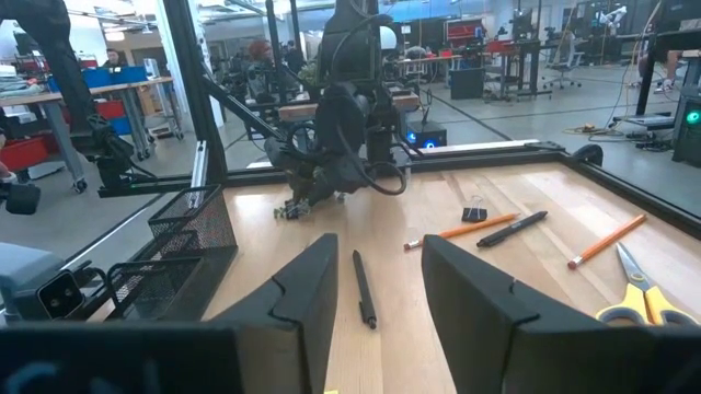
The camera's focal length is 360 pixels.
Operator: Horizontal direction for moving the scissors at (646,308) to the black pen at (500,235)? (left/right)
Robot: left
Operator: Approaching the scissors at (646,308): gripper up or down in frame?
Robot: down
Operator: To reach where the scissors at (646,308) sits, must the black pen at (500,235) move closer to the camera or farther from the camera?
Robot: closer
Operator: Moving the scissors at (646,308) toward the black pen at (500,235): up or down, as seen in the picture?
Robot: up
